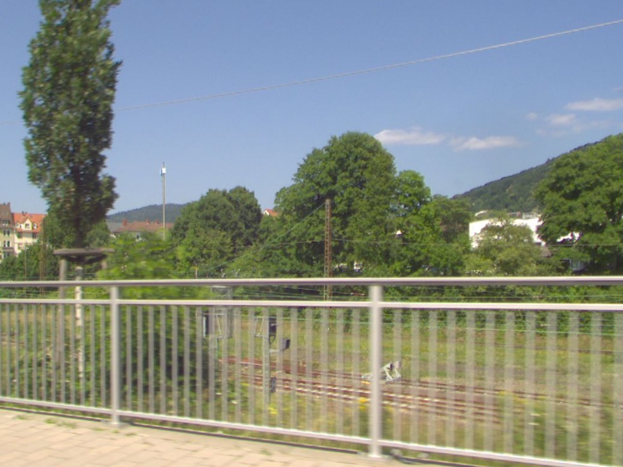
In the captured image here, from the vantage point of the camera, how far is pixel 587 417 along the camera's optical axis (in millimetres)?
37294

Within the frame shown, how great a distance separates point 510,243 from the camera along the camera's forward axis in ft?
253

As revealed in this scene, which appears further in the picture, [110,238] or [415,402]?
[415,402]

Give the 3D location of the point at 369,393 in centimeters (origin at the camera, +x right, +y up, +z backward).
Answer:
(366, -1016, -4219)

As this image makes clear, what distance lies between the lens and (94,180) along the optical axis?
24.7 ft

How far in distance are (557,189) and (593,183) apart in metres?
4.39

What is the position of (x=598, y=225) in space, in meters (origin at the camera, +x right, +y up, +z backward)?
(30.89, 0.66, -74.95)

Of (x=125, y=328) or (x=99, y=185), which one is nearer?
(x=125, y=328)

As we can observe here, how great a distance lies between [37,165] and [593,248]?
7380 cm

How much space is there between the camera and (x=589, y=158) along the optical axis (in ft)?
254

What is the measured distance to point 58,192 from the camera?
7378mm

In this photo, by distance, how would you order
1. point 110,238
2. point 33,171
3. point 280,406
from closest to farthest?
point 110,238 < point 33,171 < point 280,406

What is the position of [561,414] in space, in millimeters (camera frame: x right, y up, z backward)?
(14030, -9988, -37931)

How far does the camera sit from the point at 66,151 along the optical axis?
7.35 meters

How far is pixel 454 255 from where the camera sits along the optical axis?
7892cm

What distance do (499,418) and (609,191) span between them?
146 feet

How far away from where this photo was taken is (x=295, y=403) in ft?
127

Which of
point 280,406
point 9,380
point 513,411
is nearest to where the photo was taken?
point 9,380

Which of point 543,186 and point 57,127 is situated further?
point 543,186

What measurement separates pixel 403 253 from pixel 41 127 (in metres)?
76.5

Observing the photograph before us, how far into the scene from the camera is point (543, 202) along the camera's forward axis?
80.6m

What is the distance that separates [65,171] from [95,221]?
735mm

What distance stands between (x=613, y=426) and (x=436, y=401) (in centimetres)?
967
